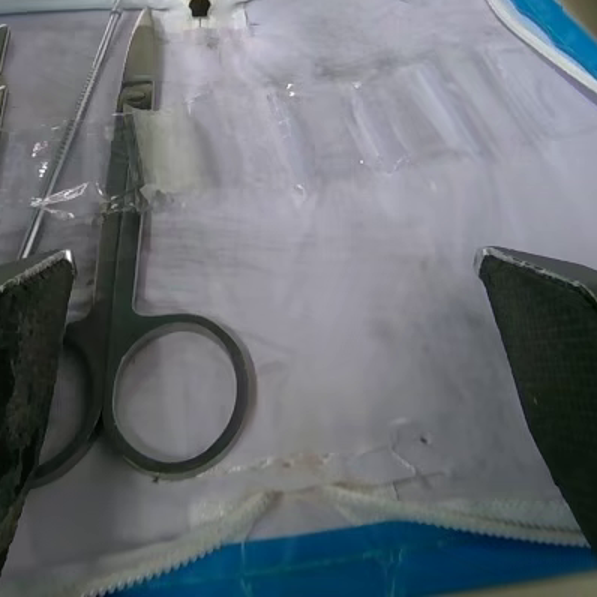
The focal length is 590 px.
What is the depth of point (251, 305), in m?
0.106
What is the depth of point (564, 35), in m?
0.144
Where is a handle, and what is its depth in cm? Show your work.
Position in the image: (144, 330)
Edge pixels: (140, 470), (211, 321)
Size in pixels = sqrt((211 - 140)**2 + (470 - 321)**2) = 165 px
Real size ~ 2.7 cm
Distance = focal length * real size / size in pixels = 590 * 2.7 / 165 = 9.7 cm
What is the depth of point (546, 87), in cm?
13.0
